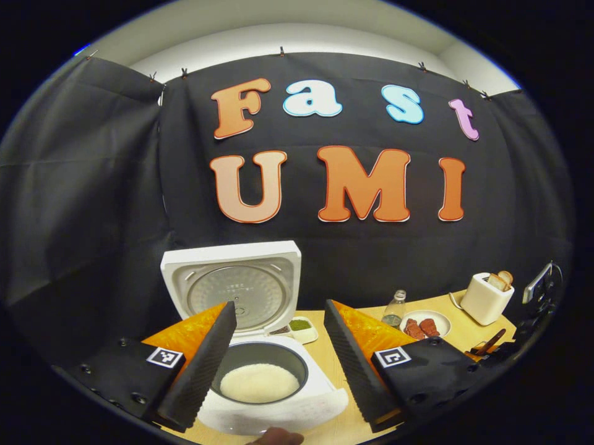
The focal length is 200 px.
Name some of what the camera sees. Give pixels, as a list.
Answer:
- cooker (278, 395)

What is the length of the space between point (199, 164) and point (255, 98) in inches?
17.02

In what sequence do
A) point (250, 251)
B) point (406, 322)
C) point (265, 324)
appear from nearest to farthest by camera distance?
point (250, 251) < point (265, 324) < point (406, 322)

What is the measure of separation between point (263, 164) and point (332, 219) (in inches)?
13.94

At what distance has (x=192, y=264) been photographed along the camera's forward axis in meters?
0.28

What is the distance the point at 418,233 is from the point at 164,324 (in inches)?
48.94

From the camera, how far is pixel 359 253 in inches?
28.24

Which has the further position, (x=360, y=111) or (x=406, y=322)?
(x=360, y=111)

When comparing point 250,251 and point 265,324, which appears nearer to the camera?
point 250,251

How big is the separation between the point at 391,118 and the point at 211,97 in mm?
832

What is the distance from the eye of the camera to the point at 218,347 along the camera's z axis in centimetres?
8.9

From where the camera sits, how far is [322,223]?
72.6 cm

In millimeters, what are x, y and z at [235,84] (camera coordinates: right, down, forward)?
(-275, -769, 703)

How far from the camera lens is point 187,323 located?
3.70 inches

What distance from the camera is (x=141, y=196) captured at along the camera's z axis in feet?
2.23

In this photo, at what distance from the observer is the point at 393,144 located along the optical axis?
638 mm

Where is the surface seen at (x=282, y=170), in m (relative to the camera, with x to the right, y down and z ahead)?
(-0.052, -0.224, 0.721)

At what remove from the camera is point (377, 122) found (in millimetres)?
632
